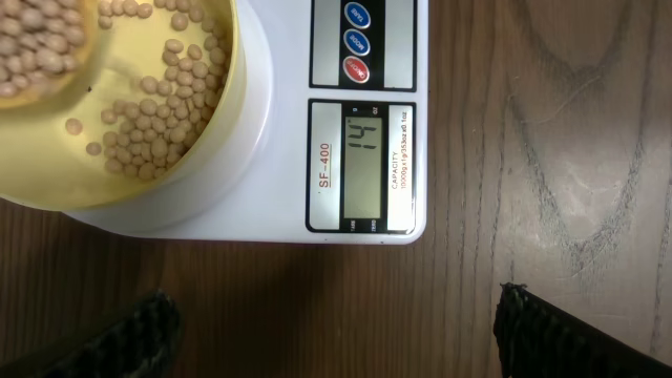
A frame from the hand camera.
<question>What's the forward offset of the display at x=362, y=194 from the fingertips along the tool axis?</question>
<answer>0.08 meters</answer>
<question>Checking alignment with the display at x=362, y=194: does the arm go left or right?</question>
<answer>right</answer>
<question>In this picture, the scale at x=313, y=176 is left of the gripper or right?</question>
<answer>left</answer>
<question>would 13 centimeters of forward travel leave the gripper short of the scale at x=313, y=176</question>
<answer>no</answer>
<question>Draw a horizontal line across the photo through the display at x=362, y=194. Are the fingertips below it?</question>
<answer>yes</answer>
